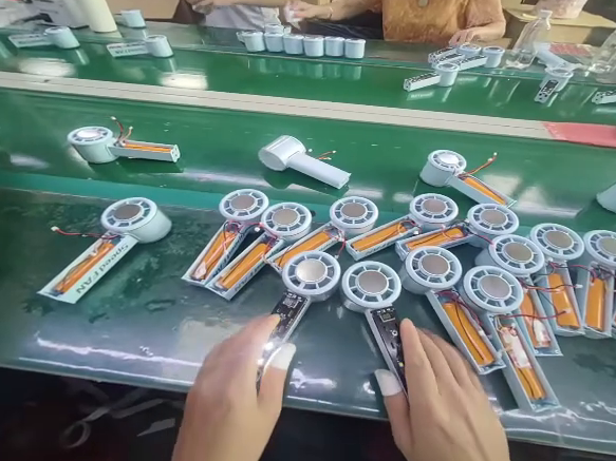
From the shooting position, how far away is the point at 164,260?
0.444 m

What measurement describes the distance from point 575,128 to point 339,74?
0.678 metres

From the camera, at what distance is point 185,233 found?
0.468m

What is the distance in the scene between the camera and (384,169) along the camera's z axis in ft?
1.838

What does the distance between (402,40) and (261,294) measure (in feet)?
4.039

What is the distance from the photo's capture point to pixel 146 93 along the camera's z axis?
0.738m

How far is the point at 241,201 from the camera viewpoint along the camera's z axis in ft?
1.381

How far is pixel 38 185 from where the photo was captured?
21.47 inches

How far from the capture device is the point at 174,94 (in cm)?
72.7

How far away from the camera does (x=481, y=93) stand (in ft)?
3.159

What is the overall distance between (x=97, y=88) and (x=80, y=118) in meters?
0.150

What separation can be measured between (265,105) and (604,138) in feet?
2.372

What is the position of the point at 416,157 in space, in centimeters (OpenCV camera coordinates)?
(19.6, -17.3, 56.5)

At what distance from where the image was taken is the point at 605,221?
507mm

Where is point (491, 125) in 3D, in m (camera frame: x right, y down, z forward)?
(0.371, -0.279, 0.602)

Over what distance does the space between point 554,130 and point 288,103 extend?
0.571m

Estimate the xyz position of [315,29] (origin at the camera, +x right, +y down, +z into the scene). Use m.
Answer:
(0.029, -1.268, 1.394)

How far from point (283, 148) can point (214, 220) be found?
7.15 inches
